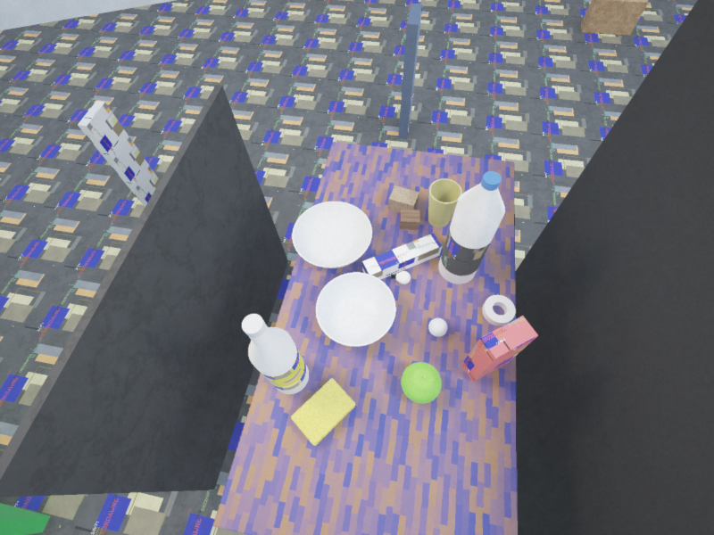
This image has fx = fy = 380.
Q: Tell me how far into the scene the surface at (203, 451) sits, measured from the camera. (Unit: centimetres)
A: 128.9 centimeters
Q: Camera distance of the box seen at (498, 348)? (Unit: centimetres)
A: 65.1 centimeters
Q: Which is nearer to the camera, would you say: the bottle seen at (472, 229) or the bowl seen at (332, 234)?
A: the bottle
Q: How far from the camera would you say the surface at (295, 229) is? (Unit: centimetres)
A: 92.8 centimeters
